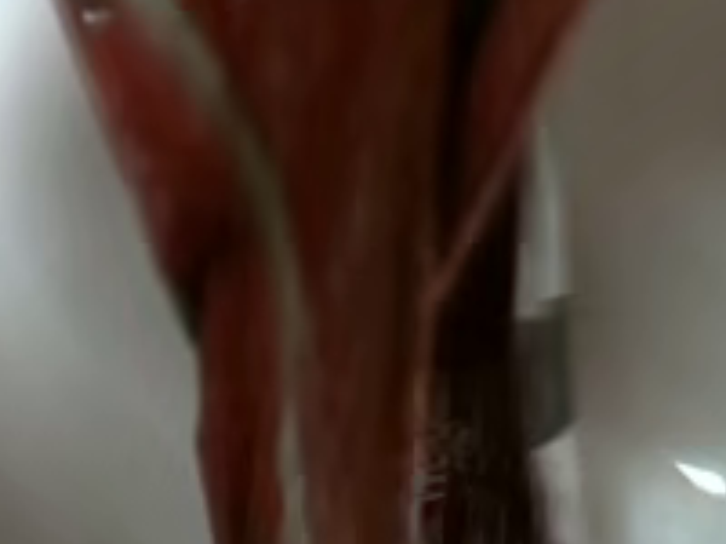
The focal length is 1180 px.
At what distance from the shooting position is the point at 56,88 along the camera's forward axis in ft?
0.296

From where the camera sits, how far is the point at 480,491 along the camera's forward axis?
96 millimetres

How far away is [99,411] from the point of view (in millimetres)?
104

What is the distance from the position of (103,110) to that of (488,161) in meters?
0.029

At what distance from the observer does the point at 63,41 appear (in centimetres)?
8.8

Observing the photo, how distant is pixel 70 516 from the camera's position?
4.17 inches

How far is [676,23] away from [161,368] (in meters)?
0.050

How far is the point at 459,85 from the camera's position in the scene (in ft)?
0.270

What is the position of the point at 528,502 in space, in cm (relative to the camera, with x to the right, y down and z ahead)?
(1.3, 1.9, 9.8)

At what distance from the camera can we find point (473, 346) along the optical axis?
91 millimetres

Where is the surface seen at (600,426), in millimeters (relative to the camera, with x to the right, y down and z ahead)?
(19, 13, 98)

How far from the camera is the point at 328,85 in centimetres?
7.9

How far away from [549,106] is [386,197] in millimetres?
16

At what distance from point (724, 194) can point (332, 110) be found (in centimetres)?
3.1

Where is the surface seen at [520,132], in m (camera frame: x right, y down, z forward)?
(0.012, -0.010, 0.087)

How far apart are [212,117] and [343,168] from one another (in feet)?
0.033

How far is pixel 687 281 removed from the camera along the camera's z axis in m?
0.092

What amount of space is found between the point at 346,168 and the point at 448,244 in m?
0.011
